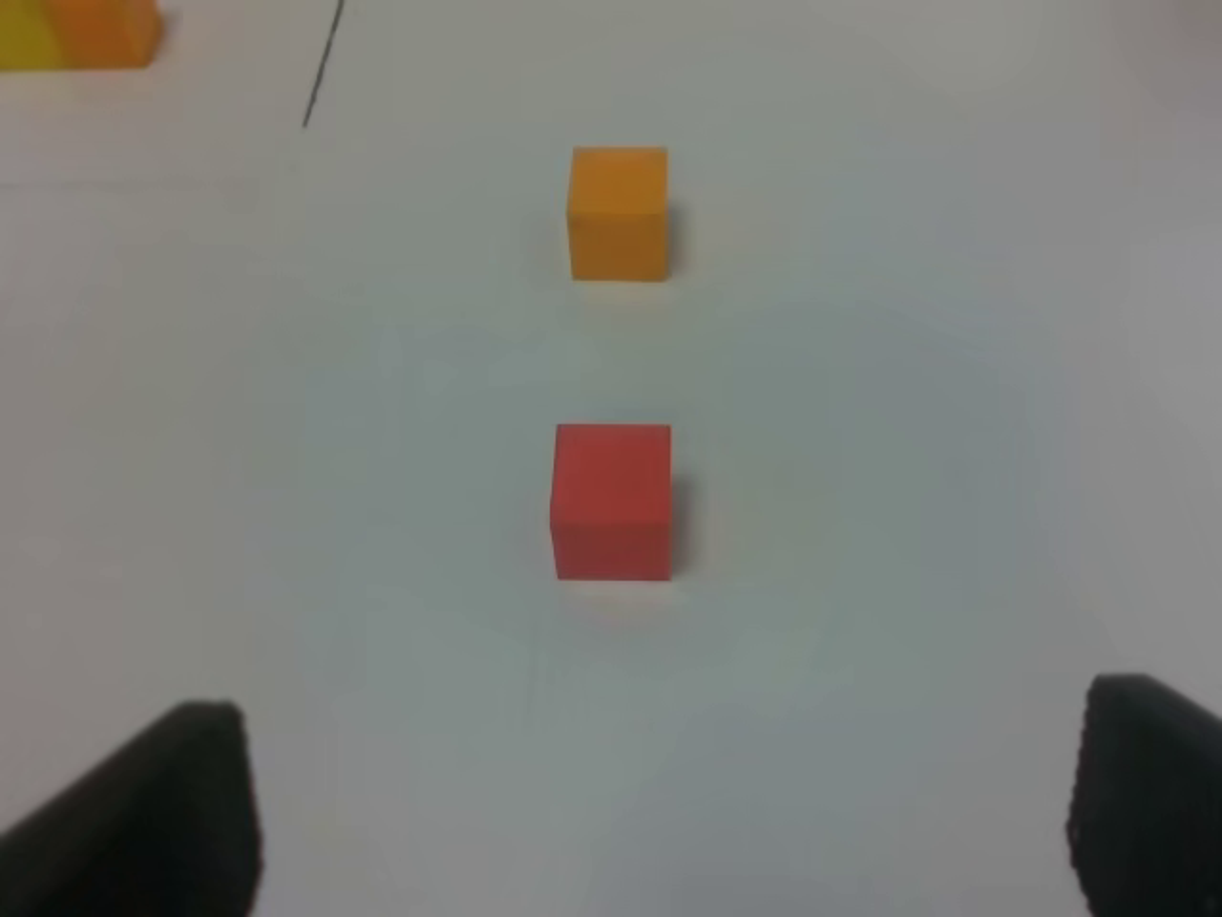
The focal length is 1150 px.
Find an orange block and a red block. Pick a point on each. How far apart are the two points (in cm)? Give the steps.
Orange block: pixel (617, 186), depth ≈ 48.3 cm
Red block: pixel (613, 469), depth ≈ 39.6 cm
Offset in the image plane ≈ 11.8 cm
Depth offset = 48.3 - 39.6 = 8.7 cm
Distance = sqrt(offset in the image plane^2 + depth offset^2) = sqrt(11.8^2 + 8.7^2) = 14.7 cm
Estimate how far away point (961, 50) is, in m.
0.602
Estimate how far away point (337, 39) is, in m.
0.620
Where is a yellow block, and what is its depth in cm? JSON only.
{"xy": [27, 39], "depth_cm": 59.0}
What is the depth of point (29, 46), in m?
0.593
